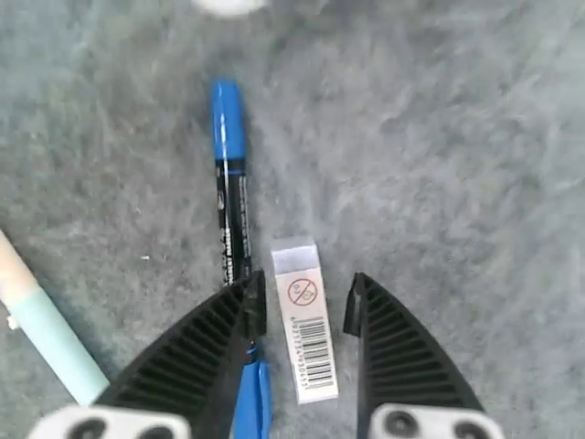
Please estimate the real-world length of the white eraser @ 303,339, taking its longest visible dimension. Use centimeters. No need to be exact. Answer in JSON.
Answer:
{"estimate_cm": 6}
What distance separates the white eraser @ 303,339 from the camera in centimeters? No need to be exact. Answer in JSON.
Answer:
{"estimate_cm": 16}
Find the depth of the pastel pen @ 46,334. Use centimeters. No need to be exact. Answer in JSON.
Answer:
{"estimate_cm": 15}
